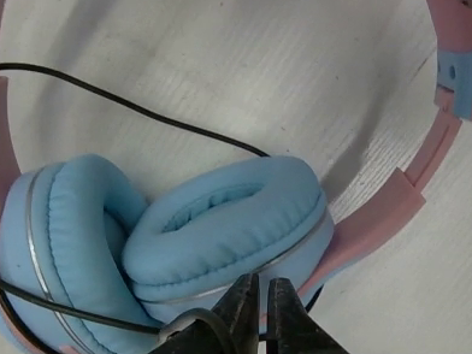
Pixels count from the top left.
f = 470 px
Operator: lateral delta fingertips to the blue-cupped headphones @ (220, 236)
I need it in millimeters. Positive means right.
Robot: -16
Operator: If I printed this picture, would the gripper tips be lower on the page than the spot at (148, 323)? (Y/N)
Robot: N
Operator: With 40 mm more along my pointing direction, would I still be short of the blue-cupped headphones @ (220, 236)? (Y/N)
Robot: N
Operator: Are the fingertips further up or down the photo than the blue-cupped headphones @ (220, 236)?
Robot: down
